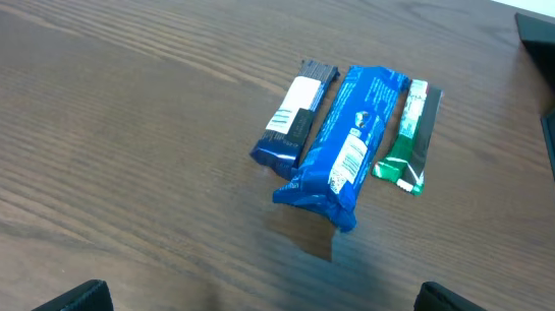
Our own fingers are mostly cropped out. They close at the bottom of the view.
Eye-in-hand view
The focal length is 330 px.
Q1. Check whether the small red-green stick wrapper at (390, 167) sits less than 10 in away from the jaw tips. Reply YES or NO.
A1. YES.

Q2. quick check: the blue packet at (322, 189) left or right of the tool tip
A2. Right.

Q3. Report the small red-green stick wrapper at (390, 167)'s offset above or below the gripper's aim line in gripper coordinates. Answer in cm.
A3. Down: 2.8 cm.

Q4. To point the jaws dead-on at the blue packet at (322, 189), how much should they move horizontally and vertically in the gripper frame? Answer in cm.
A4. Right: 3.9 cm, then down: 2.2 cm.

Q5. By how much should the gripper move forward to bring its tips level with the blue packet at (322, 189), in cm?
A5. About 11.4 cm.

